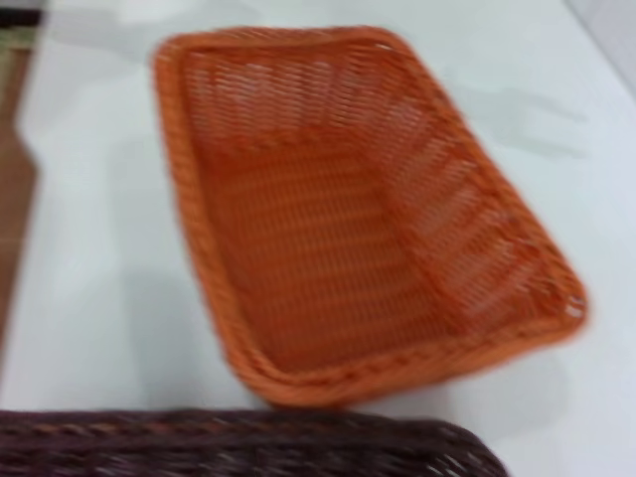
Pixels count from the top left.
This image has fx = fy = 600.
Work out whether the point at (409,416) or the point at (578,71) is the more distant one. The point at (578,71)
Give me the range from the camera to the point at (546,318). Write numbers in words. Thirteen inches
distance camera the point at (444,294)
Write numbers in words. Sixteen inches
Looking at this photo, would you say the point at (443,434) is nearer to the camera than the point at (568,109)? Yep
